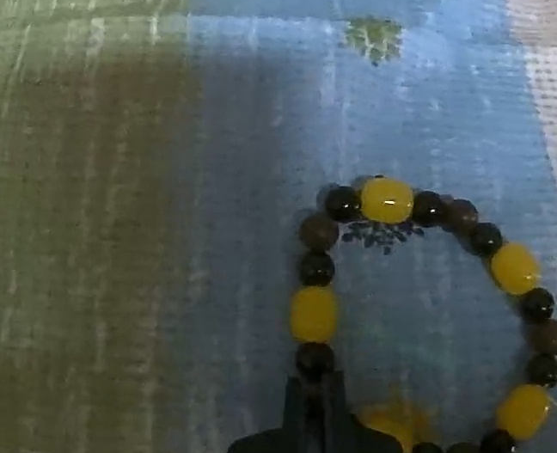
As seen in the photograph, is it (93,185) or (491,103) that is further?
(491,103)

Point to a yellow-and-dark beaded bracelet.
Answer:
(513, 267)

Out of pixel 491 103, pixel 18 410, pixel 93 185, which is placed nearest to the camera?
pixel 18 410

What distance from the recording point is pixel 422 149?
0.148 meters

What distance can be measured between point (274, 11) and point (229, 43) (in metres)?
0.021

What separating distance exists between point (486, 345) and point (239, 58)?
0.107 m

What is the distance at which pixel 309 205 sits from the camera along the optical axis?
138mm

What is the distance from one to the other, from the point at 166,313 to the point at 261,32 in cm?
9.0

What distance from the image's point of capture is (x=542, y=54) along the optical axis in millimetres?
168

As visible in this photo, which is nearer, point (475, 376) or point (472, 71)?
point (475, 376)

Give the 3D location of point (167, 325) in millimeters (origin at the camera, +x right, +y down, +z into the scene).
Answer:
(-27, 23, 122)

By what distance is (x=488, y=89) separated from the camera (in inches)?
6.26

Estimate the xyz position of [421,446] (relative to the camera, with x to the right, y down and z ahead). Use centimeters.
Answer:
(3.4, 5.3, 11.7)

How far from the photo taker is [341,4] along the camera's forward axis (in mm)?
167

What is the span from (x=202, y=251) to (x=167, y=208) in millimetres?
15

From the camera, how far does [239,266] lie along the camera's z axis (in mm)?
130

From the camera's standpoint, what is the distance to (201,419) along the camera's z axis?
0.114 m

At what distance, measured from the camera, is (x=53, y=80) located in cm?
14.3
